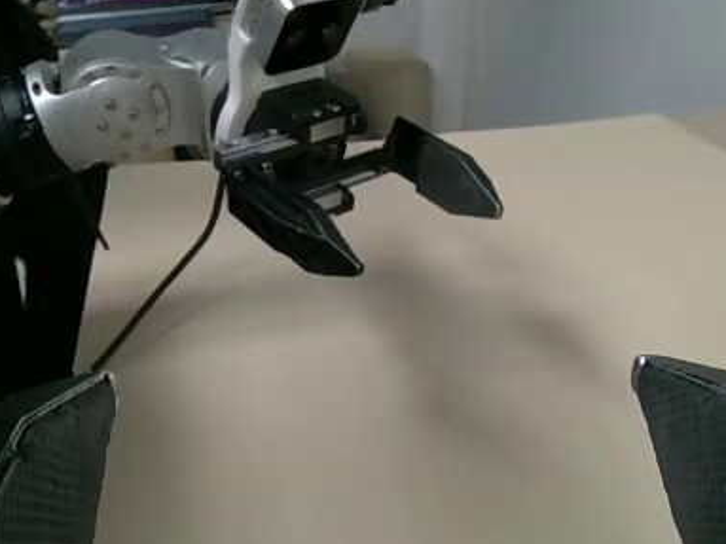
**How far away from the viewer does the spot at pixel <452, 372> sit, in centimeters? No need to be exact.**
about 42 cm

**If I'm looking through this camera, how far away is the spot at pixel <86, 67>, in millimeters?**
about 371 mm

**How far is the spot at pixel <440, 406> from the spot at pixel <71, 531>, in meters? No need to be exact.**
about 0.33 m

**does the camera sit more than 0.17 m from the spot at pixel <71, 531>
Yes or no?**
no

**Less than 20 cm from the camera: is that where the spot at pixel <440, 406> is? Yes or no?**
no

